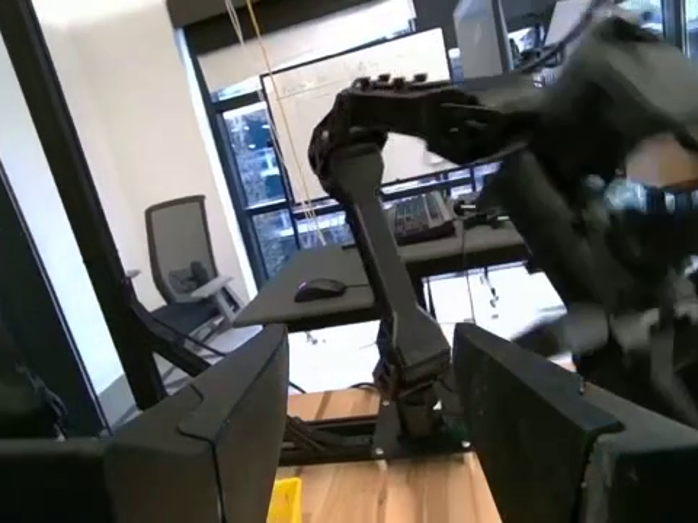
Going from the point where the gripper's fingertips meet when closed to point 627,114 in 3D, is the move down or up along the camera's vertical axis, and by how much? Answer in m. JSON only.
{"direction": "up", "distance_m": 0.093}

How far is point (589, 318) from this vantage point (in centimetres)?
24.5

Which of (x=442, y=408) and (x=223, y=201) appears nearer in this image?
(x=442, y=408)

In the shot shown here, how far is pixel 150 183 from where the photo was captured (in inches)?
133.56

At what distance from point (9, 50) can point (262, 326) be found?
2.287ft

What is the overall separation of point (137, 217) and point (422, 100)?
3.42 meters

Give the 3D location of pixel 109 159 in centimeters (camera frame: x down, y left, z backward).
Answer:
(-73.1, 170.7, -327.6)

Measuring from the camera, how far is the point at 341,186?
0.55m

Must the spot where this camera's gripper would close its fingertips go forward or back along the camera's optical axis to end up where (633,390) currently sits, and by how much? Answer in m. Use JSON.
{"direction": "forward", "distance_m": 0.147}

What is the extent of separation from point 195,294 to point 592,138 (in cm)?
231.5

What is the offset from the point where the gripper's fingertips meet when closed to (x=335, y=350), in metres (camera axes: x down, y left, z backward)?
(0.525, 0.093, -2.756)

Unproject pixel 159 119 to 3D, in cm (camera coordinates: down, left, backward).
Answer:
(-103.5, 138.7, -337.1)

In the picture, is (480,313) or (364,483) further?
(480,313)

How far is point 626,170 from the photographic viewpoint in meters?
0.26

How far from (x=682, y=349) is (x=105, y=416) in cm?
299.1

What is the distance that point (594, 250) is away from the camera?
0.902ft

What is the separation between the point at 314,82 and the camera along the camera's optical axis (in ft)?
10.22

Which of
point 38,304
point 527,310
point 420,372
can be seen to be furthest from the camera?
point 527,310

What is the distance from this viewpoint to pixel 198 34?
11.202 ft

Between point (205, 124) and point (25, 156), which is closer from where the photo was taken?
point (25, 156)

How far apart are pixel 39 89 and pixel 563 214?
0.59m

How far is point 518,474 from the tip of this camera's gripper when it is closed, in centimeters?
4.2

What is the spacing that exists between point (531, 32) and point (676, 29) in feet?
2.91

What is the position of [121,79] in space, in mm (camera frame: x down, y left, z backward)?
(-1294, 1614, -3253)

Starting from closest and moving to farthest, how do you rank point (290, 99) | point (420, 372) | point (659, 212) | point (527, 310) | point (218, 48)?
point (659, 212), point (420, 372), point (527, 310), point (290, 99), point (218, 48)

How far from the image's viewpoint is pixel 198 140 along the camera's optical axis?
348.5 centimetres

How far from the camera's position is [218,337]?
244.1cm
